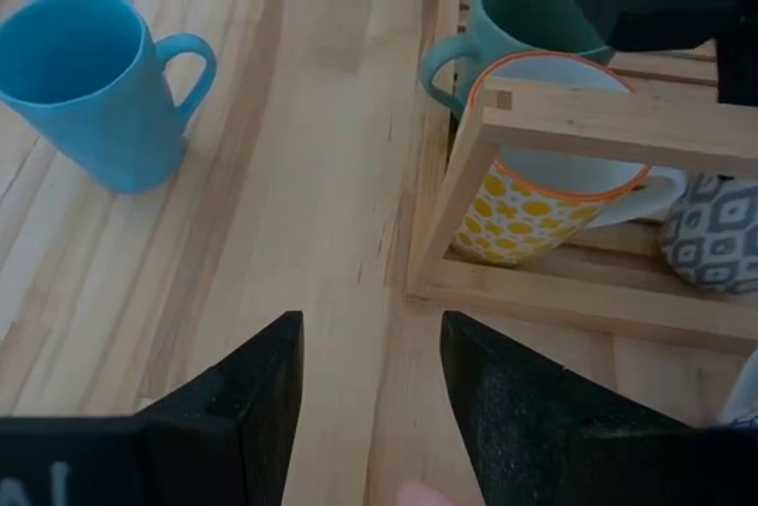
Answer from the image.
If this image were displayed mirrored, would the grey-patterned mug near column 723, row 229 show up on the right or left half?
left

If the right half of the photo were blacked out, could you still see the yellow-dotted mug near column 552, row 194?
no

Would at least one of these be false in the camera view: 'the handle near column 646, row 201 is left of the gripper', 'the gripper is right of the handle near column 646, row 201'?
yes

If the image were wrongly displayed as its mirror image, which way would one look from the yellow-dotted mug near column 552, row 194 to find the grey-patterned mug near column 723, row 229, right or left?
left

